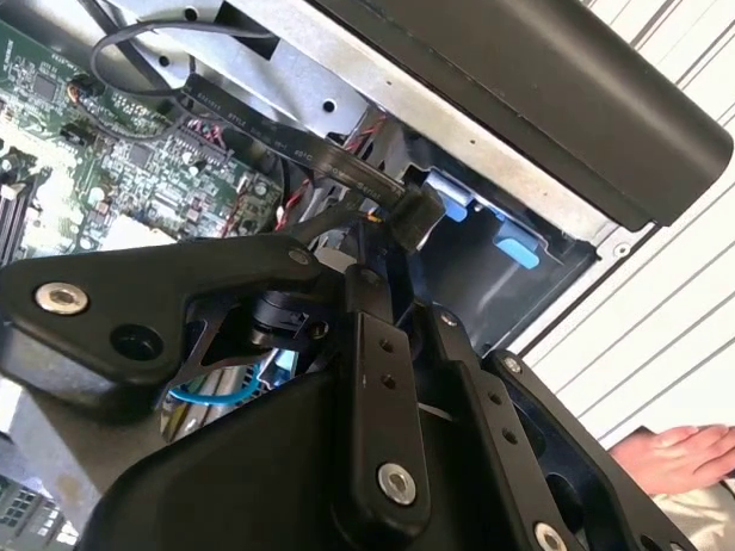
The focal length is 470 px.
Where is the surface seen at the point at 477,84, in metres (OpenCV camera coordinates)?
(0.029, -0.051, 0.124)

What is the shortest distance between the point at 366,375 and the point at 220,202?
0.807 ft

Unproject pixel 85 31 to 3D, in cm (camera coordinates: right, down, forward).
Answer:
(-16.0, -13.8, 26.3)

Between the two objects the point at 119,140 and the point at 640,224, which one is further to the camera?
the point at 119,140

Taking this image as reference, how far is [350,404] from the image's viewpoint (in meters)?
0.079

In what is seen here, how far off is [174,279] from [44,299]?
0.070 ft

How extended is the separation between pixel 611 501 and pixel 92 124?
1.026 ft

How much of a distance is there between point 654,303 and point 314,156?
0.339 metres

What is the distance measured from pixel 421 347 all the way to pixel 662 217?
0.086 meters

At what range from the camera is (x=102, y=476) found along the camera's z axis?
0.062 metres

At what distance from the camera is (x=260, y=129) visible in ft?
0.452

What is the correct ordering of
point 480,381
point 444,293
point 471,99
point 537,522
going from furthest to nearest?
point 444,293
point 471,99
point 480,381
point 537,522

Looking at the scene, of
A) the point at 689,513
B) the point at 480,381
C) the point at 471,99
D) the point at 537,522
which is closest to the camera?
the point at 537,522

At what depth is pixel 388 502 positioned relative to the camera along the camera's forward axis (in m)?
0.063

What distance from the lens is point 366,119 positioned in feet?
0.649

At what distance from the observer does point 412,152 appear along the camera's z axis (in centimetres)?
15.6

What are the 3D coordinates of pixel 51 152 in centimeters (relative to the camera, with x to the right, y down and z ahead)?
(-19.5, -7.6, 28.7)

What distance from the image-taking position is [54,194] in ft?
0.985

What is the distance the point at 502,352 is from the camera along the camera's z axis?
4.89 inches

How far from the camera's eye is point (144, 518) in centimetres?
5.4

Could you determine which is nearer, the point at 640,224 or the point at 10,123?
the point at 640,224

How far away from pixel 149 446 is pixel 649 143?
142mm
